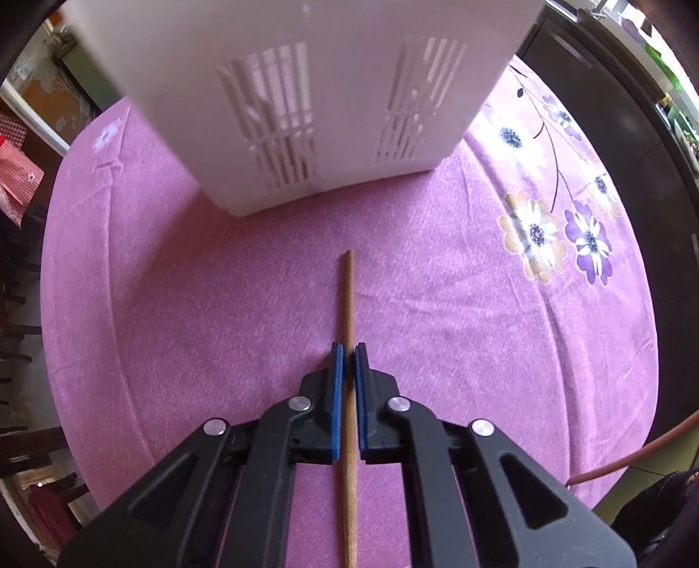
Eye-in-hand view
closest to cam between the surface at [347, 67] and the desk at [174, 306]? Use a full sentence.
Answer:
Out of the surface at [347, 67] and the desk at [174, 306], closest to the camera is the surface at [347, 67].
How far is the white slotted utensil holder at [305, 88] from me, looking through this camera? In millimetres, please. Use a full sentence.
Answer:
The white slotted utensil holder at [305, 88] has a depth from the camera of 66mm.
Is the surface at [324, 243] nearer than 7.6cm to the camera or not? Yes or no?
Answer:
No
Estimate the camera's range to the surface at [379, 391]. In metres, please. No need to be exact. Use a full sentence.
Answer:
The z-distance from the camera to the surface at [379, 391] is 0.08m.
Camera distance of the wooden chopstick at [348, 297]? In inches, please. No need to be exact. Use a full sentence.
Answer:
Looking through the camera, the wooden chopstick at [348, 297] is about 5in away.
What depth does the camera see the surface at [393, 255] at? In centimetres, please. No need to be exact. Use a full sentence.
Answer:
The surface at [393, 255] lies at roughly 14cm from the camera.
